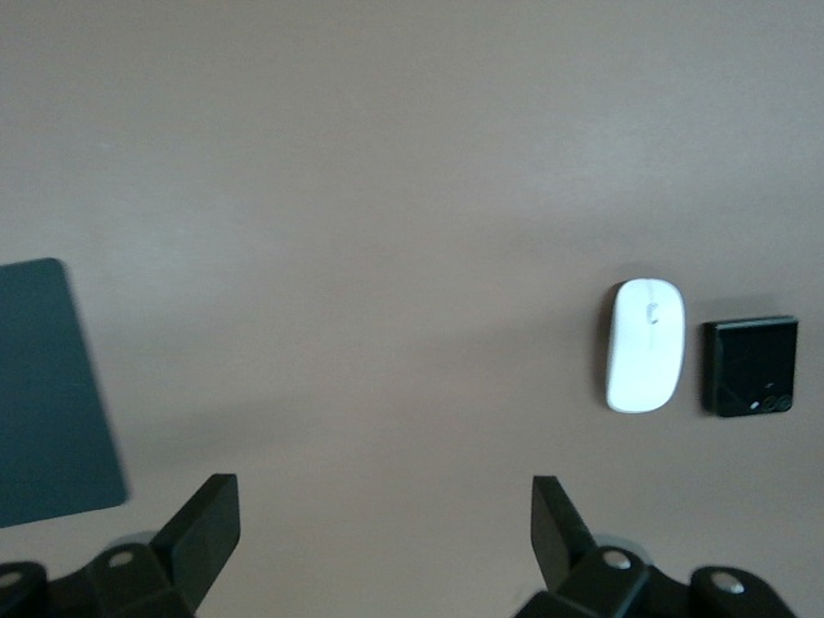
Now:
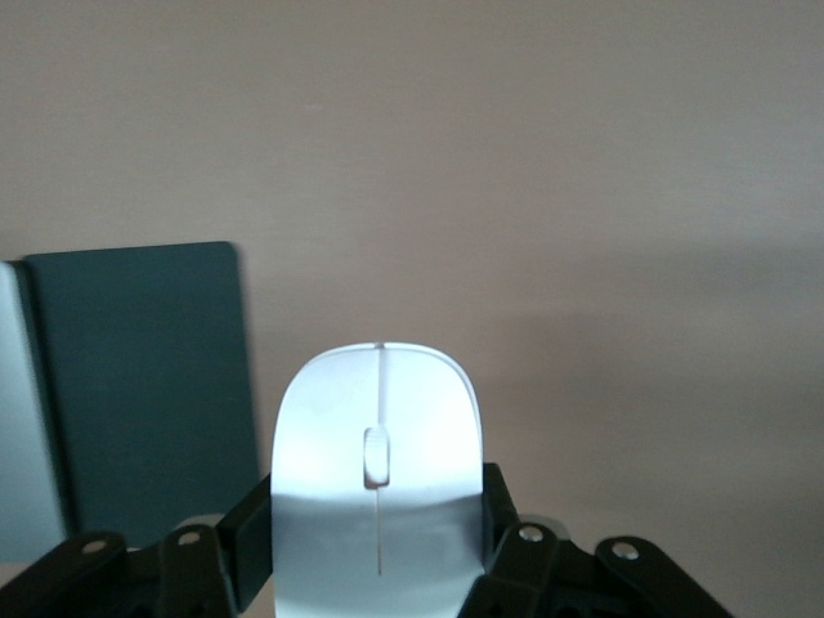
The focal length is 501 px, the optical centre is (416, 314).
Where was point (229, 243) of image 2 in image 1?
[55, 259]
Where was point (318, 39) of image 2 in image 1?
[100, 93]
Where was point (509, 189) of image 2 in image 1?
[267, 196]
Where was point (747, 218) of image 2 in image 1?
[432, 200]
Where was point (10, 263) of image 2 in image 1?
out of view
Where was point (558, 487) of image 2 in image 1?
[341, 407]
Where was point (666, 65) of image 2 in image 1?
[361, 100]
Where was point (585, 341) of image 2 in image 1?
[340, 299]
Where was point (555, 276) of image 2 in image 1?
[311, 255]
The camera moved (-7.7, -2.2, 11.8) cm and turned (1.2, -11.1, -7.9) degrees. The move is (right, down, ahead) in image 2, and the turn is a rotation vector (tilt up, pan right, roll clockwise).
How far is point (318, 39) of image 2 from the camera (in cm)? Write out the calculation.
Match in image 1: (100, 93)
Lens distortion: small
Corrected for the turn = (100, 93) rotated by (-1.2, 11.1, 7.9) degrees = (252, 93)
Parallax in x = 252 - 318 = -66 px
Pixels from centre = 252 - 416 = -164 px
Depth = (focal length * move right - pixels from centre * move ahead) / parallax = (501 * (-7.7) - (-164) * 11.8) / (-66) = (-3857.7 - (-1935.2)) / (-66) = -1922.5 / (-66) = 29.1 cm
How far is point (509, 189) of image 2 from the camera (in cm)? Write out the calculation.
Match in image 1: (267, 196)
Lens distortion: small
Corrected for the turn = (267, 196) rotated by (-1.2, 11.1, 7.9) degrees = (384, 199)
Parallax in x = 384 - 509 = -125 px
Pixels from centre = 384 - 416 = -32 px
Depth = (focal length * move right - pixels from centre * move ahead) / parallax = (501 * (-7.7) - (-32) * 11.8) / (-125) = (-3857.7 - (-377.6)) / (-125) = -3480.1 / (-125) = 27.8 cm
